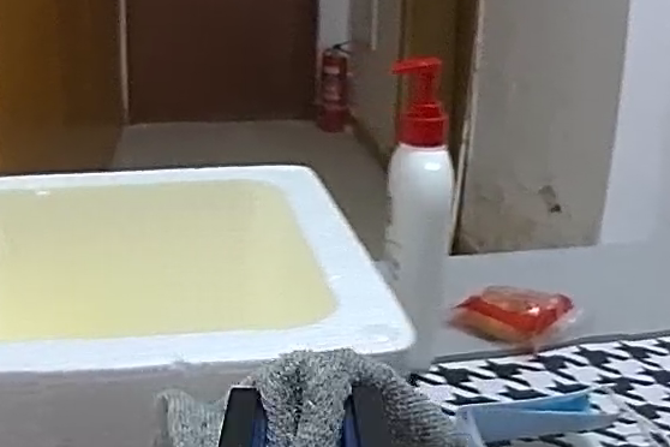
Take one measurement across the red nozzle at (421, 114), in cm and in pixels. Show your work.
True size ≈ 5.4 cm
Edge pixels: (417, 58), (424, 146)
Size in the image = sqrt((424 - 417)^2 + (146 - 58)^2) = 88 px
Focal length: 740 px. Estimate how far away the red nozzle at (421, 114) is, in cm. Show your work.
Distance = focal length * true size / size in the image = 740 * 5.4 / 88 = 45.4 cm
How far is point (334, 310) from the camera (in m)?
0.231
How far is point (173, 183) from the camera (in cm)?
33.6
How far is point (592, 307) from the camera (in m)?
0.556
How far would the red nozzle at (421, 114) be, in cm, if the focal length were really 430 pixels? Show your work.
Distance = focal length * true size / size in the image = 430 * 5.4 / 88 = 26.4 cm
